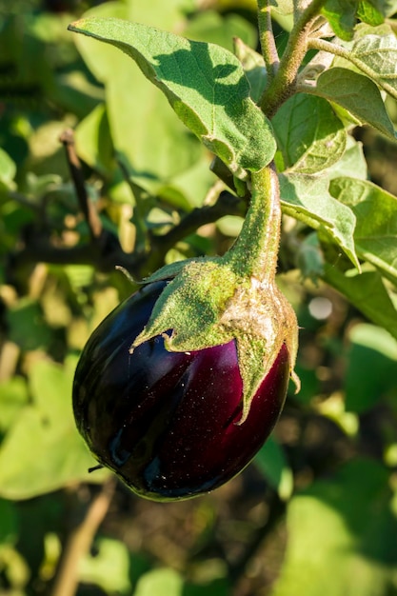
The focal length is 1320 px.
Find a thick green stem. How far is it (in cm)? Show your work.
Location: (259, 229)
Opposite edges: (251, 276), (271, 164)
Size in the image = sqrt((271 - 251)^2 + (276 - 164)^2) = 114 px
Actual size ≈ 5.2 cm
Distance = focal length * actual size / size in the image = 1320 * 5.2 / 114 = 60.2 cm
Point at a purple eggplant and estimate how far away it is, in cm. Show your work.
Location: (168, 406)
Opposite edges: (79, 362), (256, 449)
Size in the image = sqrt((256 - 79)^2 + (449 - 362)^2) = 197 px
Actual size ≈ 9.1 cm
Distance = focal length * actual size / size in the image = 1320 * 9.1 / 197 = 61.0 cm
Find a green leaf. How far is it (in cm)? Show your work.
Location: (197, 89)
Opposite edges: (90, 18), (273, 153)
Size in the image = sqrt((273 - 90)^2 + (153 - 18)^2) = 227 px
Actual size ≈ 10.1 cm
Distance = focal length * actual size / size in the image = 1320 * 10.1 / 227 = 58.7 cm
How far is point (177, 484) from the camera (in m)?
0.62
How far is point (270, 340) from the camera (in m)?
0.59
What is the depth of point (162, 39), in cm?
58.8
